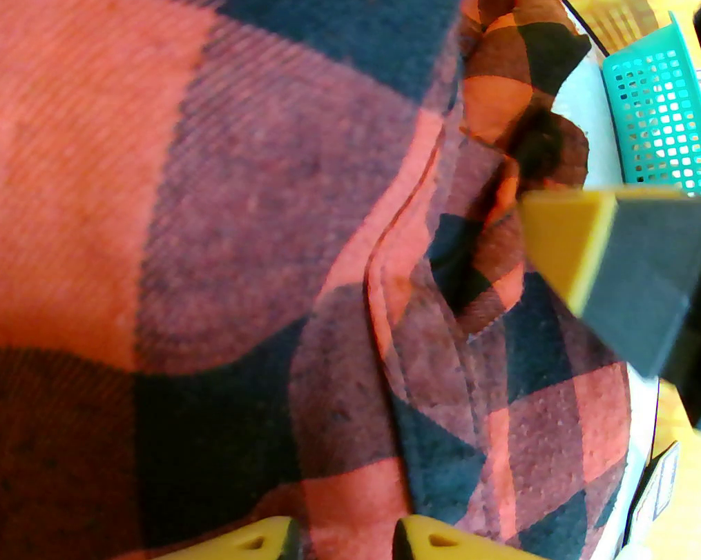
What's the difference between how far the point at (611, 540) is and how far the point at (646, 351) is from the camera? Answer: 28 cm.
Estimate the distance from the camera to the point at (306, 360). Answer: 10 cm.
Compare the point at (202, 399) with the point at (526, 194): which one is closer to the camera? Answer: The point at (202, 399).
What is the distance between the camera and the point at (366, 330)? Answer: 10 cm.
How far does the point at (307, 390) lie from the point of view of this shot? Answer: 10 cm.
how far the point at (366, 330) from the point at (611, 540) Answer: 51 cm.
